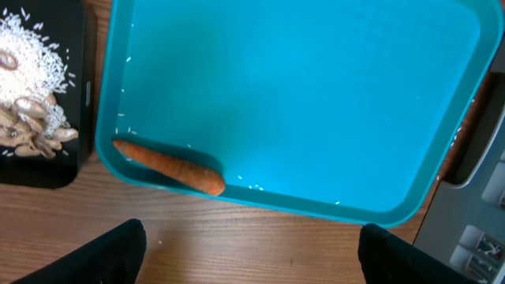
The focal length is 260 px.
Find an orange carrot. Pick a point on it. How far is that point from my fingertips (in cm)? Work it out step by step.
Where the fingertips would meet: at (250, 233), depth ≈ 9.5 cm
Orange carrot: at (188, 173), depth ≈ 27.3 cm
Ahead = object depth - fingertip depth = 27.3 - 9.5 = 17.8 cm
Right of the fingertips ≈ -6.8 cm
Down from the fingertips ≈ -0.1 cm
Total distance = √(ahead² + right² + down²) = √(17.8² + (-6.8)² + (-0.1)²) = 19.1 cm
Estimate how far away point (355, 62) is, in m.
0.293
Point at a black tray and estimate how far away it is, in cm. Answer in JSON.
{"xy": [69, 20], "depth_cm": 23.9}
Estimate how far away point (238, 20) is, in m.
0.261
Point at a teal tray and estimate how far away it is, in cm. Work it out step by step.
Location: (305, 94)
Edges: (99, 113), (464, 113)
Apparent size = 464 - 99 = 365 px
Real size ≈ 42.3 cm
Distance = focal length · real size / apparent size = 260 · 42.3 / 365 = 30.1 cm
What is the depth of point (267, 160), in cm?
31.0
